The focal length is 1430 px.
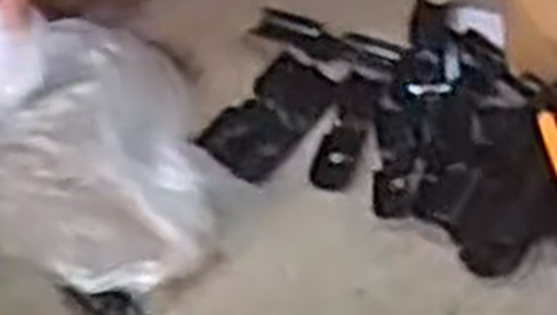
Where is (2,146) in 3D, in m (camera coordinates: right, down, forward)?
(-0.212, -0.008, 1.129)

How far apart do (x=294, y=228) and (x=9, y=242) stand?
0.718ft

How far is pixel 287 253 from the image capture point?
1072mm

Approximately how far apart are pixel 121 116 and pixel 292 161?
0.14 m

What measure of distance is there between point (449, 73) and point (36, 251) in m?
0.36

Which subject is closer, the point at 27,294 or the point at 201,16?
the point at 27,294

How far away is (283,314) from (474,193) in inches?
6.76

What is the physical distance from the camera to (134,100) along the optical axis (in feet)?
3.71

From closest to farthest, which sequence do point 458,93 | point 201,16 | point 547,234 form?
point 547,234 < point 458,93 < point 201,16

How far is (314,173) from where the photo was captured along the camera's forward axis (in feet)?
3.68

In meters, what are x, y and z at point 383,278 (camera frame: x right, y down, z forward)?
(0.077, 0.089, 1.053)

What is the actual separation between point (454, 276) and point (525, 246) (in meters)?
0.06

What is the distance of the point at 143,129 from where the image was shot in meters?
1.11

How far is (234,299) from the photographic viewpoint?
1048 mm

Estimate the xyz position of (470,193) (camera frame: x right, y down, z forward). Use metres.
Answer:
(0.145, 0.027, 1.075)

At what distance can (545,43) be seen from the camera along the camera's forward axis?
1101mm

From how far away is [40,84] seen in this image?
3.880ft

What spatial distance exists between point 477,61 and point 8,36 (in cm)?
38.1

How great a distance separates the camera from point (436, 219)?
1.07m

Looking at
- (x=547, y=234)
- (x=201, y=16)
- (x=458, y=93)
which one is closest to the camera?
(x=547, y=234)

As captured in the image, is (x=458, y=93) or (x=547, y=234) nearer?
(x=547, y=234)

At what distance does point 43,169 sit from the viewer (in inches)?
44.30
